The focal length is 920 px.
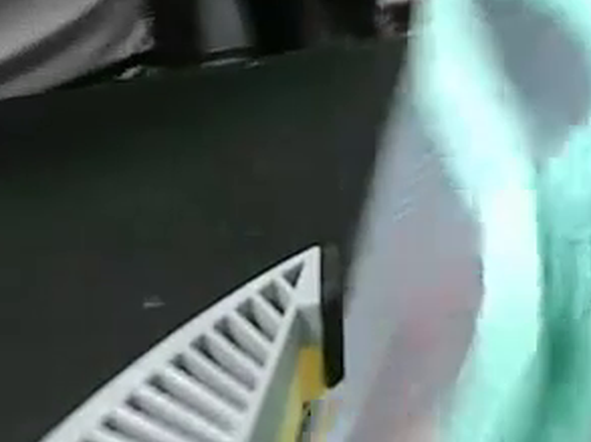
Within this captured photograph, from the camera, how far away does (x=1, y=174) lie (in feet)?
1.534

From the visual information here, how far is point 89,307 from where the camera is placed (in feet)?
1.301

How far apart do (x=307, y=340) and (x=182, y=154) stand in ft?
1.169

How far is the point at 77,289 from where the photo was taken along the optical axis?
1.330ft

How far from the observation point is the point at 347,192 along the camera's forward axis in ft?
1.423

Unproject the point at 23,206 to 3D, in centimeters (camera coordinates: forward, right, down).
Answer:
(44.9, -12.7, -0.8)

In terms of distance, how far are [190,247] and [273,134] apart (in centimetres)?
8.6

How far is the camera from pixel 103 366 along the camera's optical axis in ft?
1.226

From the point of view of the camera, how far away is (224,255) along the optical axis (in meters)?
0.411

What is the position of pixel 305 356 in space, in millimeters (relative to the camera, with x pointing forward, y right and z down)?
(116, 1, 17)

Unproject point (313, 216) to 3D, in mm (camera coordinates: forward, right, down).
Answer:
(424, 8, -2)

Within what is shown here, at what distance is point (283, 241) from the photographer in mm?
414

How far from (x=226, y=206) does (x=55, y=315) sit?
0.289ft

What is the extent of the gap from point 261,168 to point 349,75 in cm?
9.0

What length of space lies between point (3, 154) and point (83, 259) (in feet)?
0.320

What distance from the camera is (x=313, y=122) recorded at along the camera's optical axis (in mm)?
476

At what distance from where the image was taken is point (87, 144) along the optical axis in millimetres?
480

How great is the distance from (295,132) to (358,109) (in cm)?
3.6
